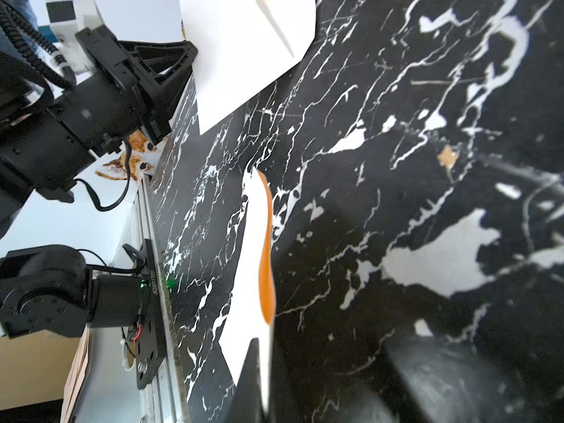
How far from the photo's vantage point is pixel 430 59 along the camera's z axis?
11.8 centimetres

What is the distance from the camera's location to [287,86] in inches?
7.78

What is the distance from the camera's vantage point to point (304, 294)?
139 mm

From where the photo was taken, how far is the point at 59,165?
7.27 inches

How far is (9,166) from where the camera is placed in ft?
0.550

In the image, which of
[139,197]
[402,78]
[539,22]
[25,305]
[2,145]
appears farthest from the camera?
[139,197]

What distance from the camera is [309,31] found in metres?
0.187

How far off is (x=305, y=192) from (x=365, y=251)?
5.5 centimetres

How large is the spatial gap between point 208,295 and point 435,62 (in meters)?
0.218

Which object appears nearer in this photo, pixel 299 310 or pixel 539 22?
pixel 539 22

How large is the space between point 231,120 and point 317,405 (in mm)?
246

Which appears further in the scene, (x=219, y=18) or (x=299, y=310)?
(x=219, y=18)

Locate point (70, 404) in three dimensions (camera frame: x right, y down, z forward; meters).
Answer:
(-0.506, 0.430, 0.526)

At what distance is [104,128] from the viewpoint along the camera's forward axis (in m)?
0.197

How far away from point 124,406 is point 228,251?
0.971 ft

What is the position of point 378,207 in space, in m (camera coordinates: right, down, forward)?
(0.047, -0.002, 0.120)

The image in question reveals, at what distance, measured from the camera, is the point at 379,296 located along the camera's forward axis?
0.360 feet
